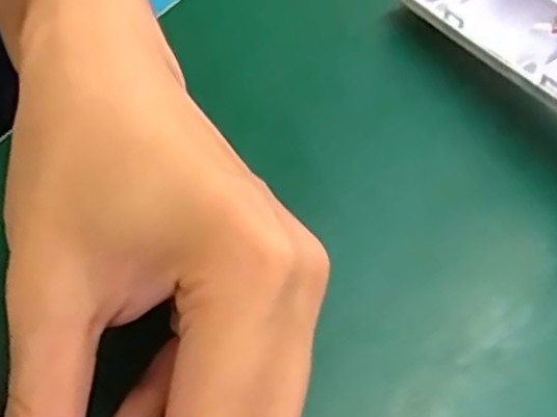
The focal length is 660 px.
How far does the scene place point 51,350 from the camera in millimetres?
156

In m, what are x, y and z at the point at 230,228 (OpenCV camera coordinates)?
(-0.010, 0.005, 0.146)

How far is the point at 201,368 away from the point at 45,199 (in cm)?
5.9

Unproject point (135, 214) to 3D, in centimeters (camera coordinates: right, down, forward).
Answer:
(-3.2, 0.2, 15.3)

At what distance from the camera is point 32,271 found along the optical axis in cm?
16.2

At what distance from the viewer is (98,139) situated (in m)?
0.17

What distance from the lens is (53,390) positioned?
0.506 ft

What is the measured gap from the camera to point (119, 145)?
6.52 inches

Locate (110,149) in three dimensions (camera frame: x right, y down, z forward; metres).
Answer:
(-0.040, -0.014, 0.165)

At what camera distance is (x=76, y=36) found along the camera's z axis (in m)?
0.19

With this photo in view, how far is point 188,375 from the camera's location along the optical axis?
5.53 inches

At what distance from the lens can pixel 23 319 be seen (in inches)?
6.34

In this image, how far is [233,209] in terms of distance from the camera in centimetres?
15.1

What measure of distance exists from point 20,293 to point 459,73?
0.21m

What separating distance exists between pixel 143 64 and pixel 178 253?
0.263 ft
